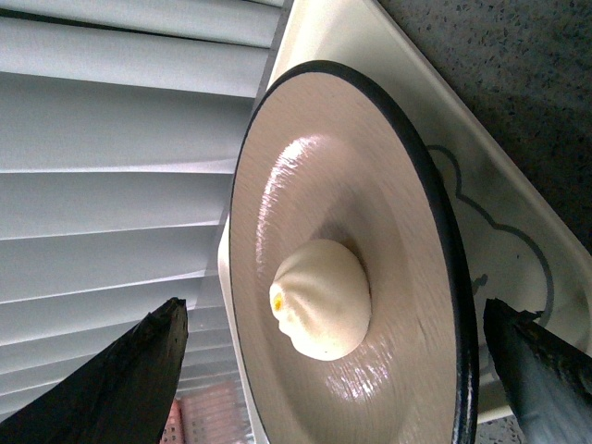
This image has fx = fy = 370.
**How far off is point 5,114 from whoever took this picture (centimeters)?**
Approximately 32.0cm.

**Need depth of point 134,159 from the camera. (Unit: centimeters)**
Approximately 38.0cm.

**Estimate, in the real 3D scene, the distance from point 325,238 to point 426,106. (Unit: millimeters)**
Approximately 83mm.

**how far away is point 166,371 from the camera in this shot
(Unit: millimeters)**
Approximately 89mm.

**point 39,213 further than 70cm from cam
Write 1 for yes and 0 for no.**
0

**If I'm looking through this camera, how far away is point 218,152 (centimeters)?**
Approximately 41.3cm.

